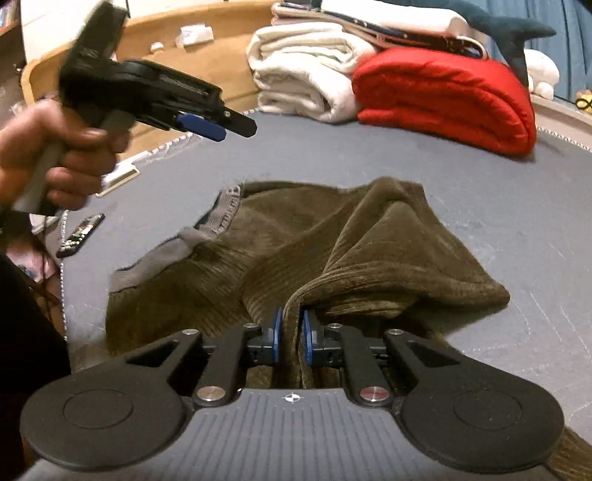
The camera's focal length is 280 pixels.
Where in the image do you see a bed, and how far from the camera (in centimetres)? Answer unknown if you can't see it. Answer: 481,207, 40.9 cm
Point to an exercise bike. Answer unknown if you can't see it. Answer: unknown
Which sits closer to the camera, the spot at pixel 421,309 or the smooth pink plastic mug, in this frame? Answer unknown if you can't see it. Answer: unknown
